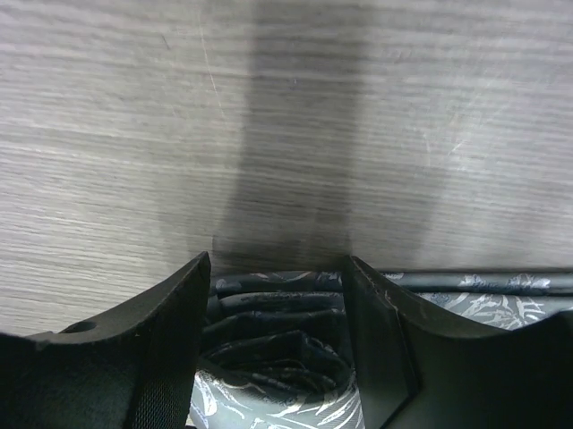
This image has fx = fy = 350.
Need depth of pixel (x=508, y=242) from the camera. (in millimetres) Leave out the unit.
139
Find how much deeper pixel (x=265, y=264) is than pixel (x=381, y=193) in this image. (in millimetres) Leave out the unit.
26
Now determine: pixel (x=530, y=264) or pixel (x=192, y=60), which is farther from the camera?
pixel (x=530, y=264)
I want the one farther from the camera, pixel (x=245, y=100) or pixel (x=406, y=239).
pixel (x=406, y=239)
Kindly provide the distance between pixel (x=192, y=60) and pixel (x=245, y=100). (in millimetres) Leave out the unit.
20
